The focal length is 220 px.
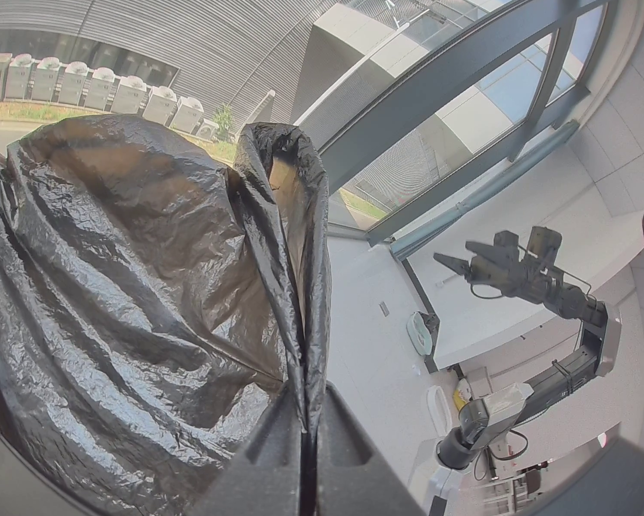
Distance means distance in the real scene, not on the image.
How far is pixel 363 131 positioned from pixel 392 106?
0.483 ft

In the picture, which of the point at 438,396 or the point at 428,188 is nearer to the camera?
the point at 438,396

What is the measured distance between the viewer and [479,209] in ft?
8.097

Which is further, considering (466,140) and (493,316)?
(493,316)

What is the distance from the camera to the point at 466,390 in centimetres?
240.5

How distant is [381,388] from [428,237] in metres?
2.081

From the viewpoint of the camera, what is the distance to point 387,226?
2.233 m

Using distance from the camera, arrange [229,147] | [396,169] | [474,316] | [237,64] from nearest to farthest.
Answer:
[237,64] → [229,147] → [396,169] → [474,316]

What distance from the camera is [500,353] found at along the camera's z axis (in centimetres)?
244.5

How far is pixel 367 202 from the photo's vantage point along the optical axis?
5.465 feet

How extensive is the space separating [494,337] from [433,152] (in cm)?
156.1

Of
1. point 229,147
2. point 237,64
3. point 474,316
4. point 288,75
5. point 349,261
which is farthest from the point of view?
point 474,316

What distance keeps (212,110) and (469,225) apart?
2954 mm

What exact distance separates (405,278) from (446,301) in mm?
634

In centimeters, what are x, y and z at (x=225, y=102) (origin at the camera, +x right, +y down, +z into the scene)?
(-26.3, -44.4, 52.2)

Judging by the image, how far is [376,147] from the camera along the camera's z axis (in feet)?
2.532

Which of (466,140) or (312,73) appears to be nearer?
(312,73)

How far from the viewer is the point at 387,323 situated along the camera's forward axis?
166.4cm

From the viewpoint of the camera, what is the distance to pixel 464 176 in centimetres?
183.5

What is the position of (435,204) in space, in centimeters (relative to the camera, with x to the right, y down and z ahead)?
(108.6, -51.7, 202.0)

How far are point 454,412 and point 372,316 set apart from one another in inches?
69.02

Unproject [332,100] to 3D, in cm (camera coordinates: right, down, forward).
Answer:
(4.5, -55.1, 69.4)

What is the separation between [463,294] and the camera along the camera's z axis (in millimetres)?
2568
